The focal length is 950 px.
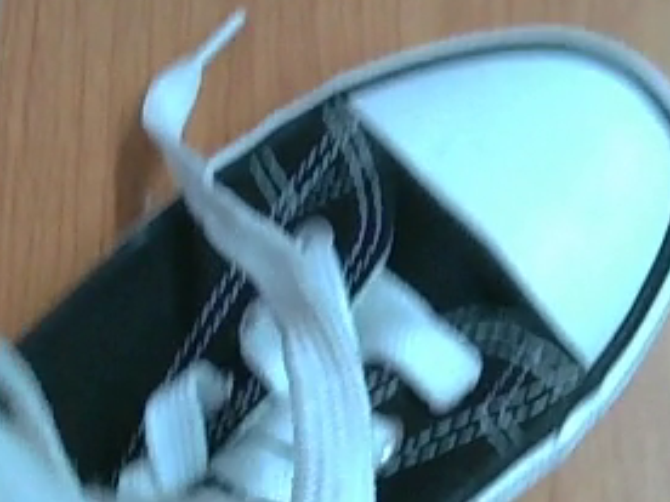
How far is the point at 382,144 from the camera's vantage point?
18.4 centimetres

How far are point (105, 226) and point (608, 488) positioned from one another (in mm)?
126

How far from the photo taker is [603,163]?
0.584 feet

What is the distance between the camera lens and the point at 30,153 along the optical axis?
0.738ft

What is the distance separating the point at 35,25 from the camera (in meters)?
0.236

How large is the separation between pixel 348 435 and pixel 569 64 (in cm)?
9.9

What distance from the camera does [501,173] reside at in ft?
0.581

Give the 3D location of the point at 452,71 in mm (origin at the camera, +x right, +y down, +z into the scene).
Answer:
(23, -35, 191)

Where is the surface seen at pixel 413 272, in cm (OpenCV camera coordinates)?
(1.4, 0.4, 17.1)

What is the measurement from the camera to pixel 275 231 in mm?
167

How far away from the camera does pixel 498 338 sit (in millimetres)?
166

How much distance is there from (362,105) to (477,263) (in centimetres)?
4.2

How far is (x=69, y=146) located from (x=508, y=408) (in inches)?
4.80

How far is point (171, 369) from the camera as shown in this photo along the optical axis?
17.5 centimetres

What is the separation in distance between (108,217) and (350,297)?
0.251 feet

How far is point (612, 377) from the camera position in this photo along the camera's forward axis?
6.98 inches

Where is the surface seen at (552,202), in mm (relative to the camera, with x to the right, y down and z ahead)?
(39, -9, 175)

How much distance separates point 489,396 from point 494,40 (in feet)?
0.242
